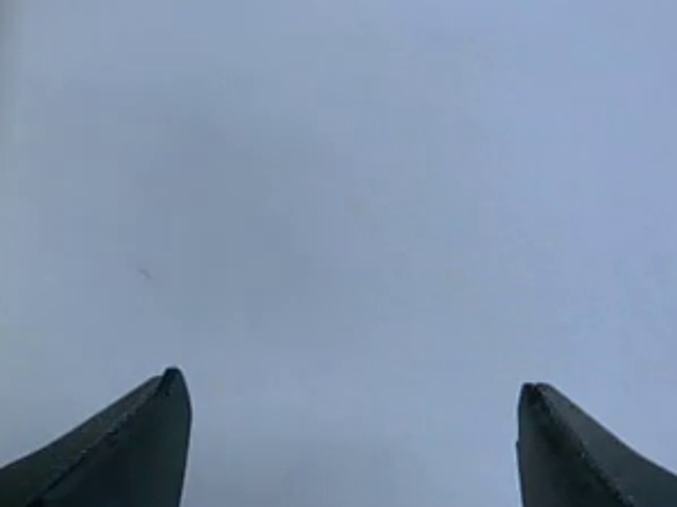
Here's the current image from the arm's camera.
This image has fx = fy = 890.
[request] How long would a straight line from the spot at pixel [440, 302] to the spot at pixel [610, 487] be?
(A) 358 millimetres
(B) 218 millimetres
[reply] A
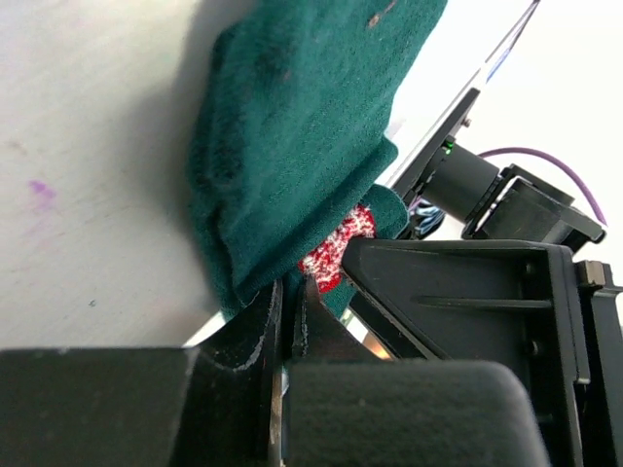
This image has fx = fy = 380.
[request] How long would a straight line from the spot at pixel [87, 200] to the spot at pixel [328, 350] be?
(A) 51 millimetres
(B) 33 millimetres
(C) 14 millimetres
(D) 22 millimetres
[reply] A
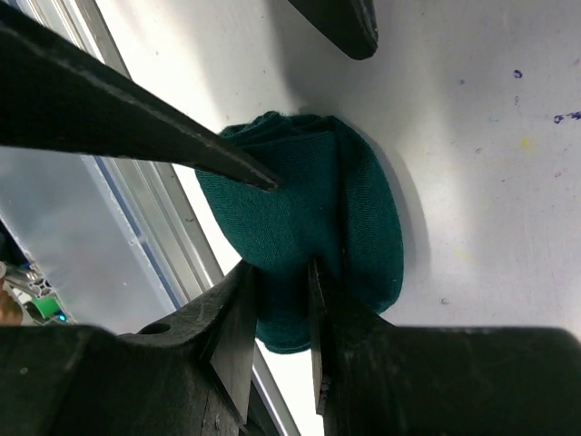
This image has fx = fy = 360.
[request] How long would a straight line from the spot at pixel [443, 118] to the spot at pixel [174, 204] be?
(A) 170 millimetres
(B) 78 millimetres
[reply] A
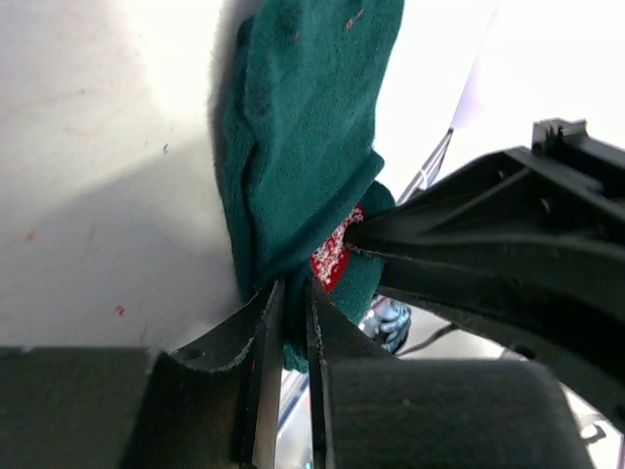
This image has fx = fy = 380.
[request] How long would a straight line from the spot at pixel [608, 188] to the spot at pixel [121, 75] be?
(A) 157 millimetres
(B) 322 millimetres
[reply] A
